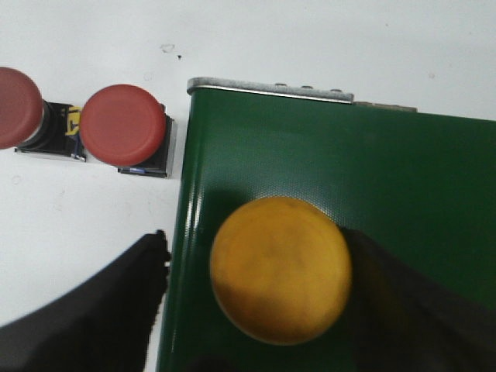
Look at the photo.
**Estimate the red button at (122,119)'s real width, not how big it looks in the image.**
Approximately 3.7 cm

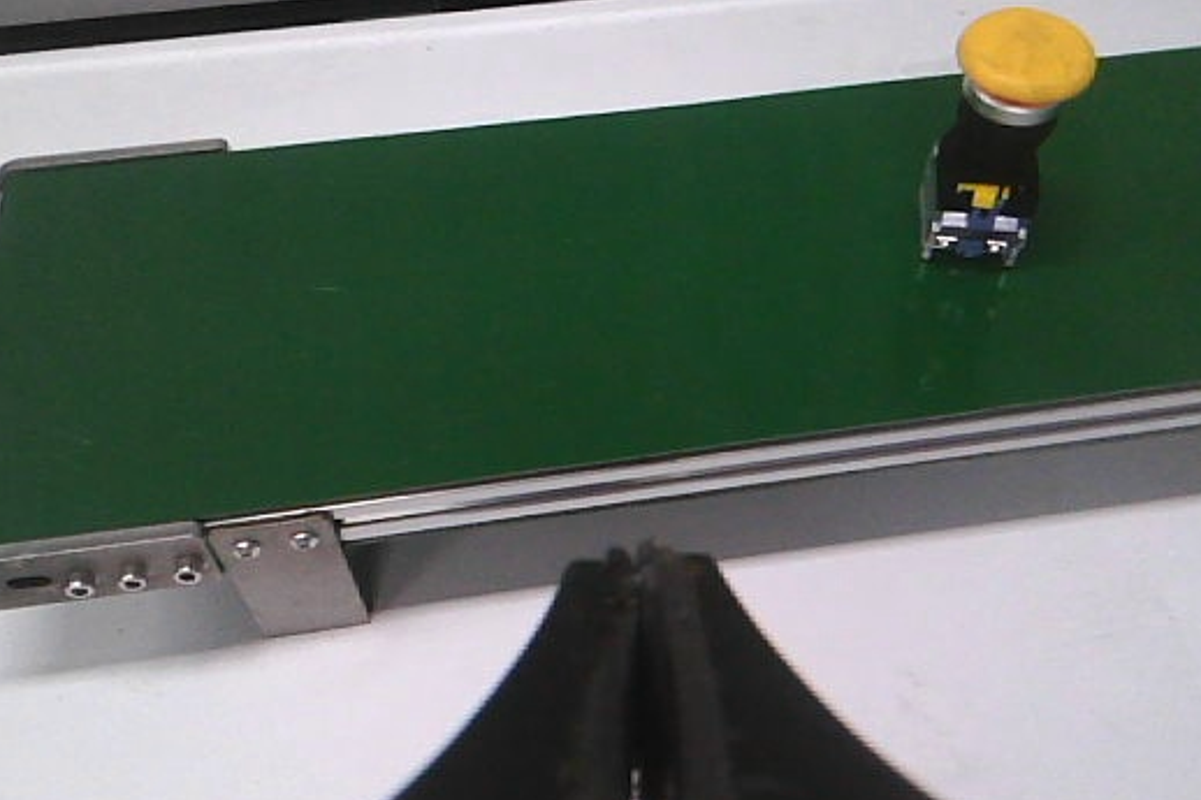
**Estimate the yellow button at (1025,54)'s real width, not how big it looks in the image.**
Approximately 3.7 cm

